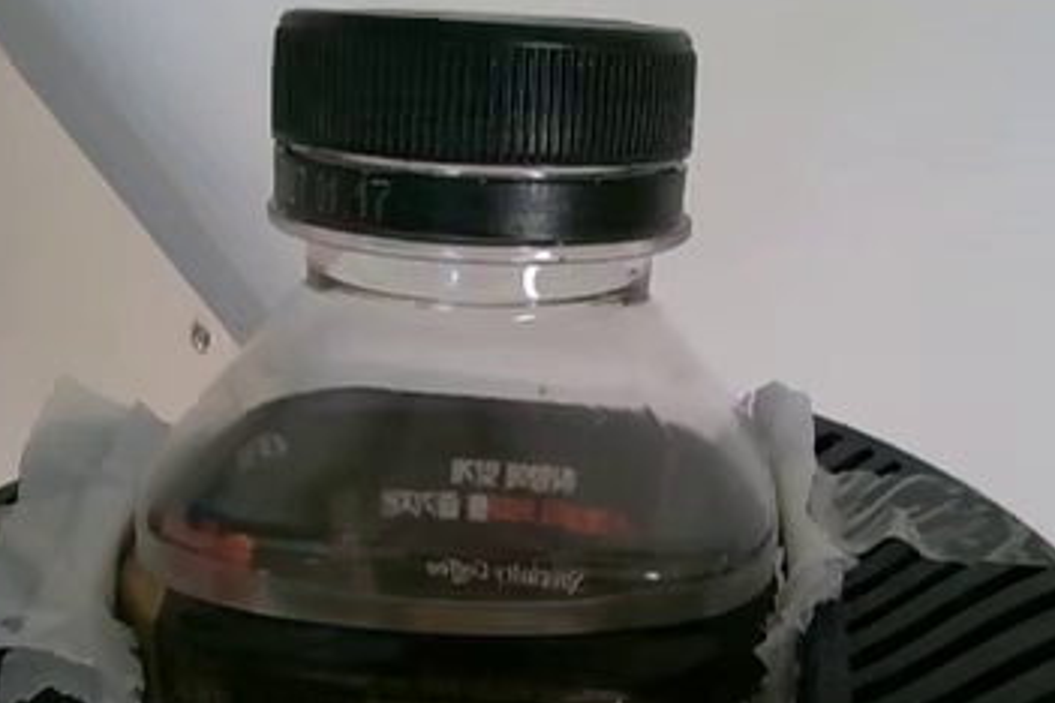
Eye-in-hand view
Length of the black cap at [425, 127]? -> around 36 millimeters
